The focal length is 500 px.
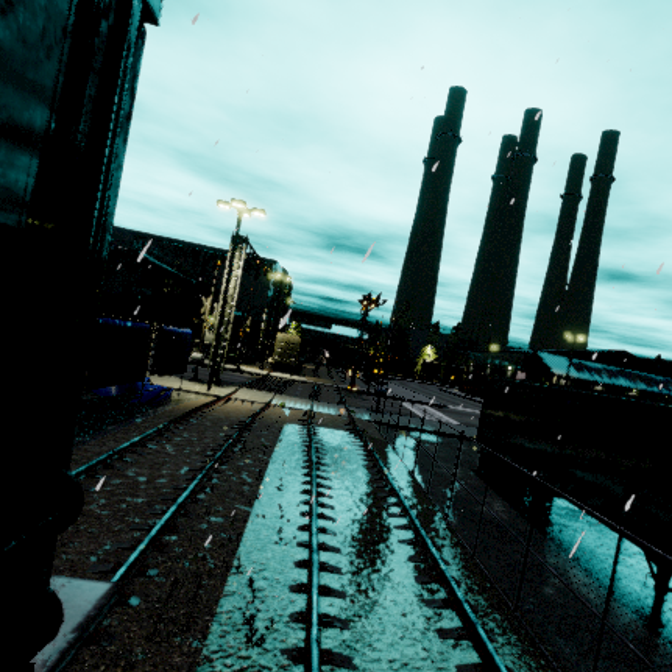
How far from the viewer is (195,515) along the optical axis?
8.99m

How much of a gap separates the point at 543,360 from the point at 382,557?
186 ft

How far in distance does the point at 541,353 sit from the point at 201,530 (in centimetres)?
6064

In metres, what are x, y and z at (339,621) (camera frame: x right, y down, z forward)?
(0.06, 3.59, 6.05)

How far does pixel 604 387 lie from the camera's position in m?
62.0

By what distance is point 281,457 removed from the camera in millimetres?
14900

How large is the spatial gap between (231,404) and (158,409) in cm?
438

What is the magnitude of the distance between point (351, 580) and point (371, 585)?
1.02 feet

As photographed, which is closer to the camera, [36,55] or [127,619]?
[36,55]

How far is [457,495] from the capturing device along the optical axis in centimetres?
1450

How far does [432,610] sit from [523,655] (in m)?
1.31

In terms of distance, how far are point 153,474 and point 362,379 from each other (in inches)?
2418

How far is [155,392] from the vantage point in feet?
72.0

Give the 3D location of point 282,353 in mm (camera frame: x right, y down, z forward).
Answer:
(-5262, 2040, 53755)

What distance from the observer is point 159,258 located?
194ft

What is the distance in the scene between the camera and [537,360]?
61577mm

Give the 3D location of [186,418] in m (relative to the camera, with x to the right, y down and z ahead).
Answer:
(-5.08, 2.96, 17.97)

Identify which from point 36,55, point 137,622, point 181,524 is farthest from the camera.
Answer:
point 181,524

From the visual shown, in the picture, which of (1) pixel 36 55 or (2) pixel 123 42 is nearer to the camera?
(1) pixel 36 55

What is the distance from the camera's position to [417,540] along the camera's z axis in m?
9.13

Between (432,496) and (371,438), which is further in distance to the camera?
(371,438)

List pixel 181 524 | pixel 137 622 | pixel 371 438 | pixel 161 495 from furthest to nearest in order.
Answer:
pixel 371 438
pixel 161 495
pixel 181 524
pixel 137 622

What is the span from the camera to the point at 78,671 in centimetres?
470
